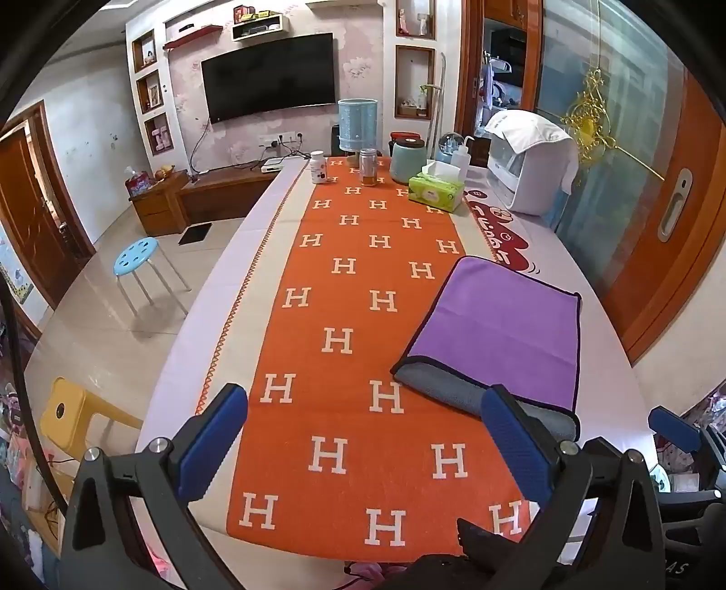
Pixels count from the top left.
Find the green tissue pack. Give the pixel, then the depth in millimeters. (436,193), 669 mm
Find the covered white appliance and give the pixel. (527,168)
